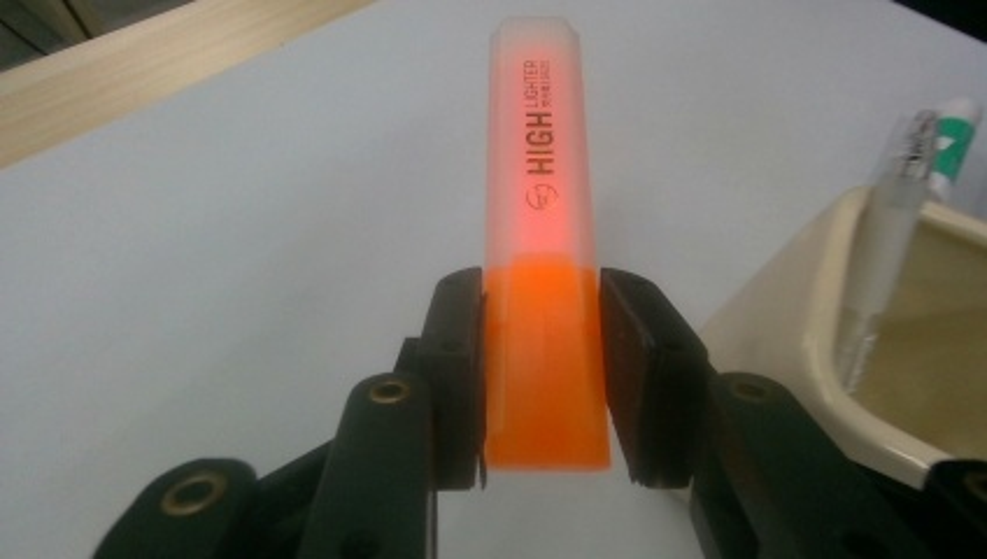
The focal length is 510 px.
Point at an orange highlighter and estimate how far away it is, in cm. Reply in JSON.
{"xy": [543, 357], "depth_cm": 8.5}
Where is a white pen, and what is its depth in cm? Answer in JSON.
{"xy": [899, 192], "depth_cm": 12.9}
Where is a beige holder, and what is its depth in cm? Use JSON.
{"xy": [899, 406], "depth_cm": 18.9}
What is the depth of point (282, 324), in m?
0.217
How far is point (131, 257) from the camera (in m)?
0.225
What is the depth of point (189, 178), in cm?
25.0
